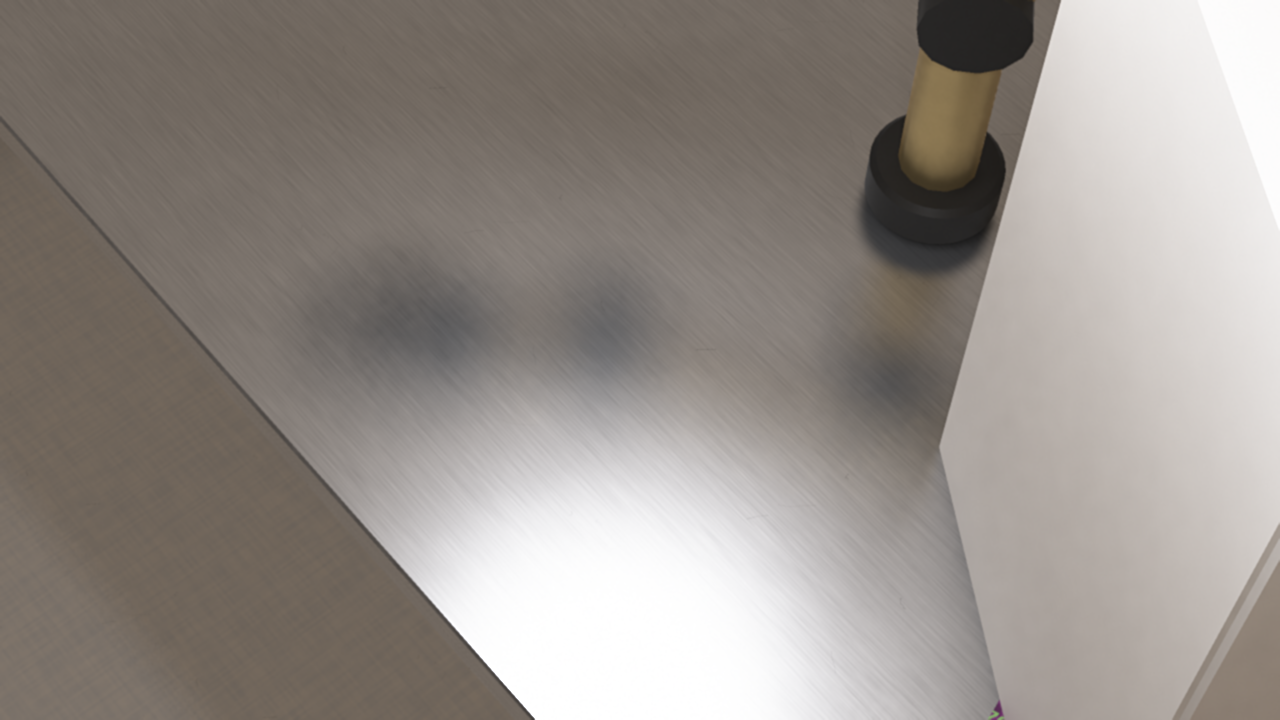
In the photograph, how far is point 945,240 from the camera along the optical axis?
56.33 inches

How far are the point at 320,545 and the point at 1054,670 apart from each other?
1318 mm

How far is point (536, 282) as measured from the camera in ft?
4.635

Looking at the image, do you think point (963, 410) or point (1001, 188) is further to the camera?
point (1001, 188)

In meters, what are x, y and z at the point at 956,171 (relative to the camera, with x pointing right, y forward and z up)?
(0.195, 1.402, 0.116)

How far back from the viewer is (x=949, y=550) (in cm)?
131.9

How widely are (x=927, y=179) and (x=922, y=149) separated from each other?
0.026 metres

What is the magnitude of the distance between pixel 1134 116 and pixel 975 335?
31.4 cm

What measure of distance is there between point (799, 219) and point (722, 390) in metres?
0.139

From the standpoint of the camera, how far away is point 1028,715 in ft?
3.965

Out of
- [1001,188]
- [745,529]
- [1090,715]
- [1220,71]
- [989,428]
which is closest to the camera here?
[1220,71]

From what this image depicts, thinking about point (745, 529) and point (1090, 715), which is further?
point (745, 529)

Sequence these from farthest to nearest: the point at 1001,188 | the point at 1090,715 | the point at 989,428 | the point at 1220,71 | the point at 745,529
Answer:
the point at 1001,188 > the point at 745,529 > the point at 989,428 > the point at 1090,715 > the point at 1220,71

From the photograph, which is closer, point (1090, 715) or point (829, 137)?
point (1090, 715)

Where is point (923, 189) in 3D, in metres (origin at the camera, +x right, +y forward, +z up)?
(0.176, 1.418, 0.106)

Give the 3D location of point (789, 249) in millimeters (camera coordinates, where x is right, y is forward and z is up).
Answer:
(94, 1433, 69)

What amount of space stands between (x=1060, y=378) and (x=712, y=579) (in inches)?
11.51

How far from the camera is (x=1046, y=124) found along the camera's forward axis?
3.511 ft

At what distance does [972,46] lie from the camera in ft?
4.224

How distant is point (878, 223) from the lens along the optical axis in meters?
1.446

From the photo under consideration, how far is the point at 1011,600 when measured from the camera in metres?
1.221

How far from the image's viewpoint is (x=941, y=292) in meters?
1.418

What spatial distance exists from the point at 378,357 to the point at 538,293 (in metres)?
0.107
